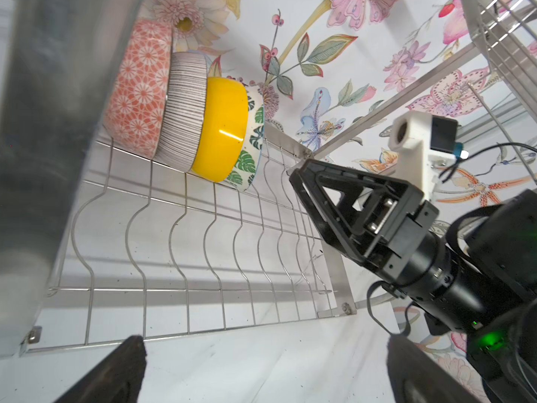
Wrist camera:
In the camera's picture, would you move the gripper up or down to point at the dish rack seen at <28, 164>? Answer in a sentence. The gripper should go up.
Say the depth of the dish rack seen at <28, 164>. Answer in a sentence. It's roughly 67 mm from the lens.
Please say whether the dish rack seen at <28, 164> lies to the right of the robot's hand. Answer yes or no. No.
